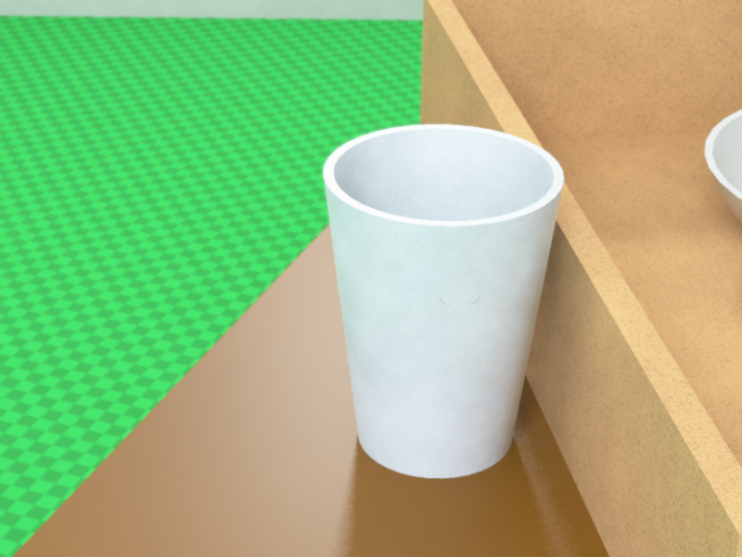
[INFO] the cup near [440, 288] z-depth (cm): 50
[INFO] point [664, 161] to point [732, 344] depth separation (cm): 14
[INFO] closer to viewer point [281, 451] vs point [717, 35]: point [281, 451]
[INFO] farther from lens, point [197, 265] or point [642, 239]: point [197, 265]
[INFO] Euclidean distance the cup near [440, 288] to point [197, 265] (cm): 172
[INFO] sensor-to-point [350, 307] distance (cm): 53
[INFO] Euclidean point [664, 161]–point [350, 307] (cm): 28
